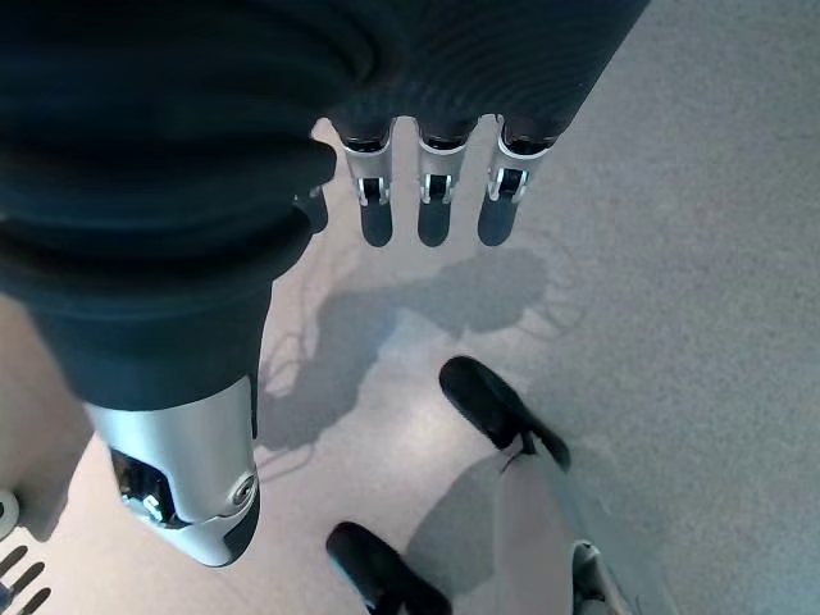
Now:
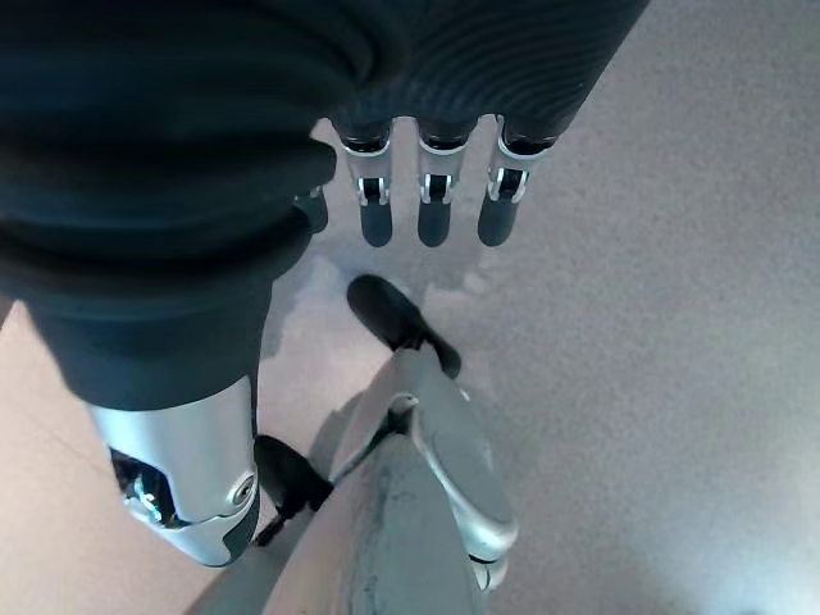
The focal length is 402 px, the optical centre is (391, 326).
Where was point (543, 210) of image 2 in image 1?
[659, 290]
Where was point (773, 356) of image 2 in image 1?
out of view
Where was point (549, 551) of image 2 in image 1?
out of view
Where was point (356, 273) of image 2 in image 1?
[448, 355]
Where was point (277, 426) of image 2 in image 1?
[363, 513]
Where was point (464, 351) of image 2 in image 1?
[572, 443]
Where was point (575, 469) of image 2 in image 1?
[714, 588]
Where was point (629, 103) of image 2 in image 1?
[753, 175]
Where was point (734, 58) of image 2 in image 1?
out of view
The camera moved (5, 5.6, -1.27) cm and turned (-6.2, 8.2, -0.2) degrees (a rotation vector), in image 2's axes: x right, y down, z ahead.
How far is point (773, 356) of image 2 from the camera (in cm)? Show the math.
Same point in image 1: out of view, so can't triangulate
Depth by eye ~ 52.5 cm
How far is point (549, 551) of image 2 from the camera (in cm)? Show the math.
Same point in image 1: out of view, so can't triangulate
Depth by eye ~ 59.1 cm
